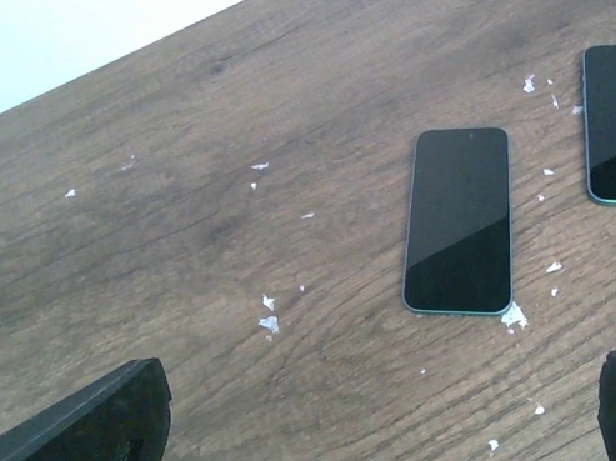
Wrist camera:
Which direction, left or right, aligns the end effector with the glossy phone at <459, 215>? right
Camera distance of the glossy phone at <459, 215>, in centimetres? 34.5 cm
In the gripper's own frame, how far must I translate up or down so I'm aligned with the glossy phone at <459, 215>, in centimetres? down 7.9 cm
